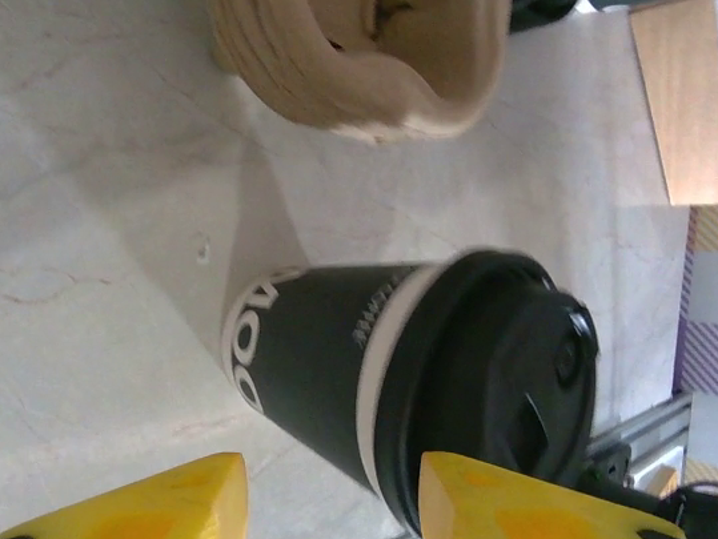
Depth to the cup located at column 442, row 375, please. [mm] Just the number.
128

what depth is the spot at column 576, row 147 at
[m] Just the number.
0.408

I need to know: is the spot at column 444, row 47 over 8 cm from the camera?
Yep.

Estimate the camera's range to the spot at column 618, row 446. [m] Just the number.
0.513

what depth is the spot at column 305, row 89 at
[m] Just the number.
0.154

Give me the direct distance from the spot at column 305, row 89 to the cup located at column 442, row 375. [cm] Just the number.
9.0

